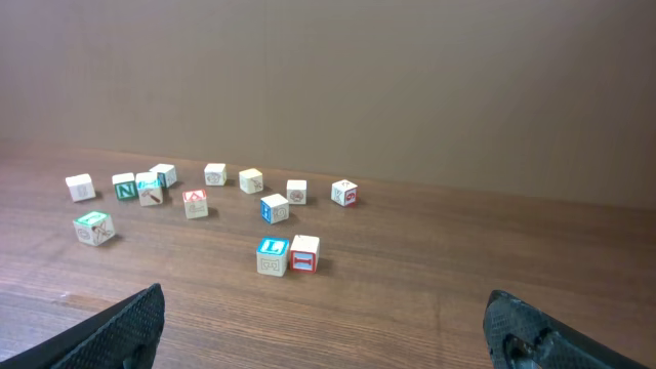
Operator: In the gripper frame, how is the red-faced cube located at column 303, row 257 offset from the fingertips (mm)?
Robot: 25 to the left; 163 down; 238 forward
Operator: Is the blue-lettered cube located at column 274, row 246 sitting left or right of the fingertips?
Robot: left
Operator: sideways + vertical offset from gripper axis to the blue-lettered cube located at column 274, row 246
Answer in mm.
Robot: 59 to the left; 151 down
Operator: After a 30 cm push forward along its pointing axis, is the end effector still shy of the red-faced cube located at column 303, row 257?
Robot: no
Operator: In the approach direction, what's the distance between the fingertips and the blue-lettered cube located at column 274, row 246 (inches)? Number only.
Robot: 9.6
